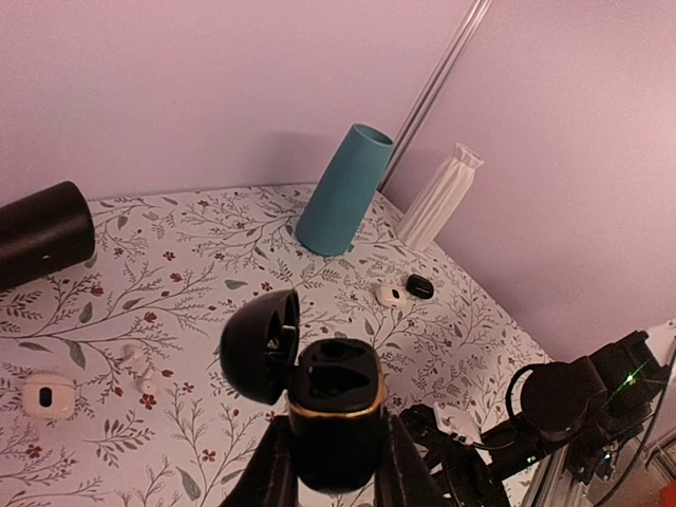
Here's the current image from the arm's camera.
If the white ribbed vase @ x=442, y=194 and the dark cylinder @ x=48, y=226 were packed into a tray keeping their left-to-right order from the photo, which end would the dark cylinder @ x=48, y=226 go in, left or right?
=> left
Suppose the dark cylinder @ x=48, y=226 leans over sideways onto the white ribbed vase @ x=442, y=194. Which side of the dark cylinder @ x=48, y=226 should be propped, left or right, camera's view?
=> right
